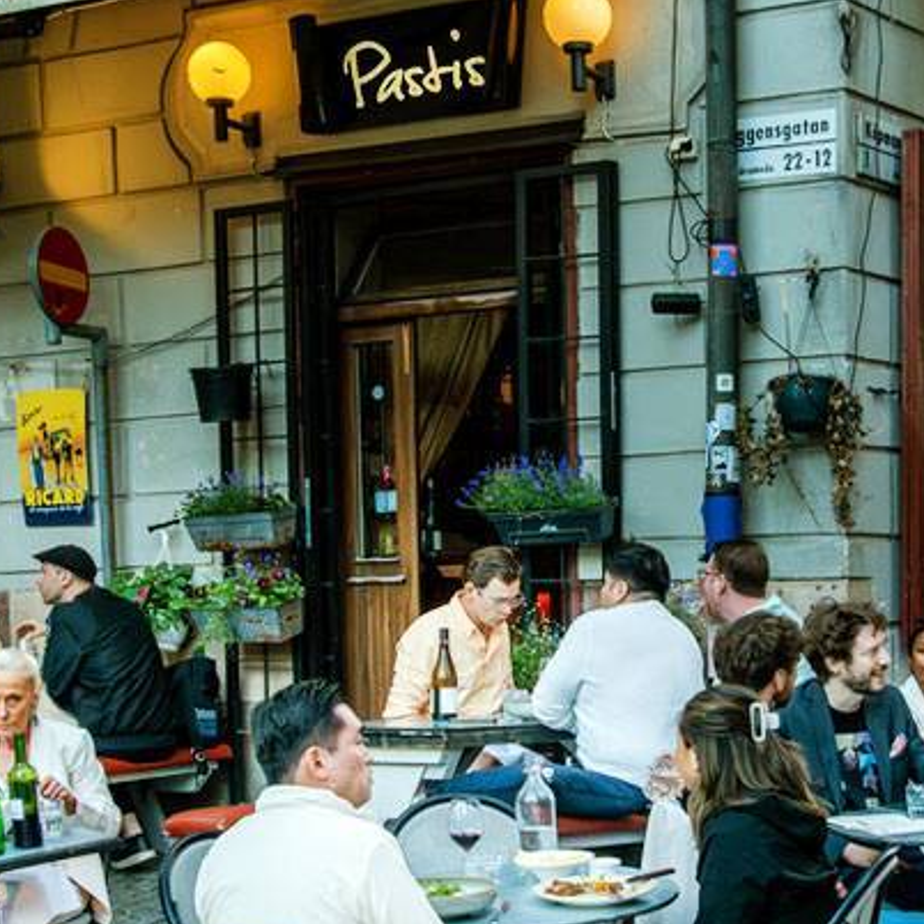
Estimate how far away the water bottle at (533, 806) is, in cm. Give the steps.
Edges: (532, 761), (539, 852)
Real size ~ 23.6 cm
Apparent size = sqrt((539 - 532)**2 + (852 - 761)**2) = 91 px
Focal length ~ 1800 px
Depth = focal length * real size / apparent size = 1800 * 23.6 / 91 = 466.8 cm
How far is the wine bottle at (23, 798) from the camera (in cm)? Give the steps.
Edges: (20, 733), (29, 848)
Real size ~ 31.0 cm
Apparent size = sqrt((29 - 20)**2 + (848 - 733)**2) = 115 px
Depth = focal length * real size / apparent size = 1800 * 31.0 / 115 = 485.2 cm
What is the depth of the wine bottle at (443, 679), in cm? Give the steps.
Edges: (444, 626), (444, 721)
Real size ~ 37.6 cm
Apparent size = 721 - 626 = 95 px
Depth = focal length * real size / apparent size = 1800 * 37.6 / 95 = 712.4 cm
